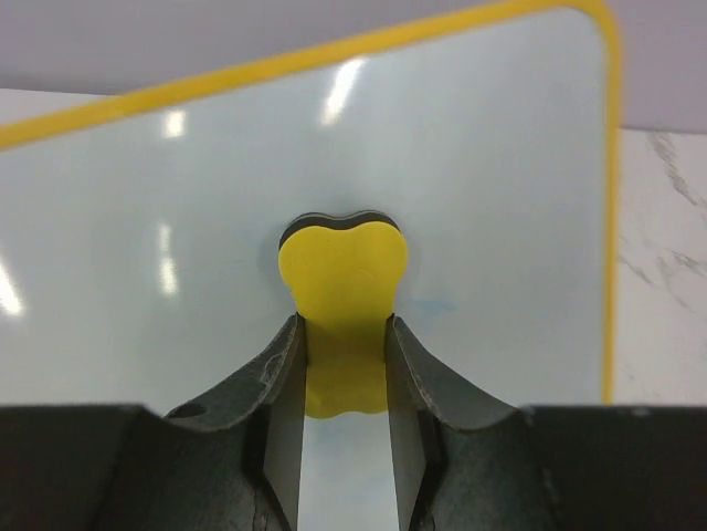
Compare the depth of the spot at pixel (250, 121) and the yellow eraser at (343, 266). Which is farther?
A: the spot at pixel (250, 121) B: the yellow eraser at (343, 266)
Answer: A
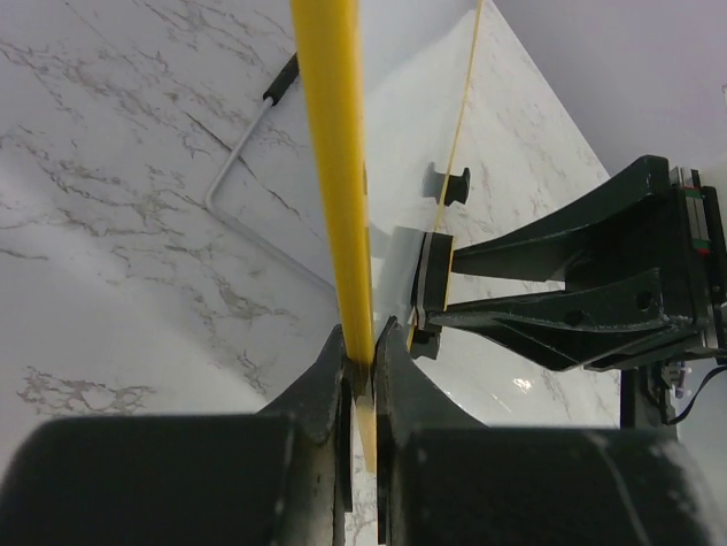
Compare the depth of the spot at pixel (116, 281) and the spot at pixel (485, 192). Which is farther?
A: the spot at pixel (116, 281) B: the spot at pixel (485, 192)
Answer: B
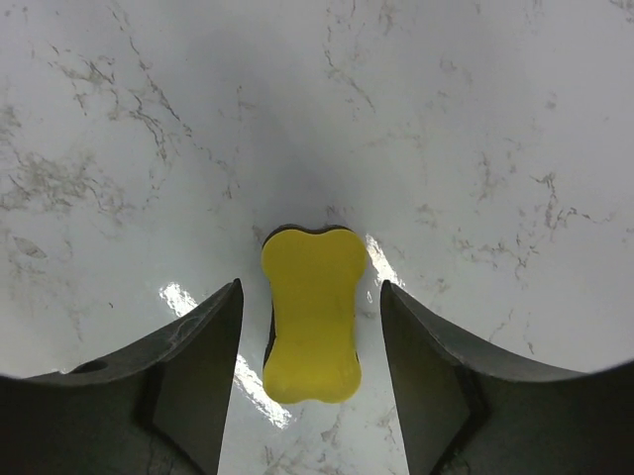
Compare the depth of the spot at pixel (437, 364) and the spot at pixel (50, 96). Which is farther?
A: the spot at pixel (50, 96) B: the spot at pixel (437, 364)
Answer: A
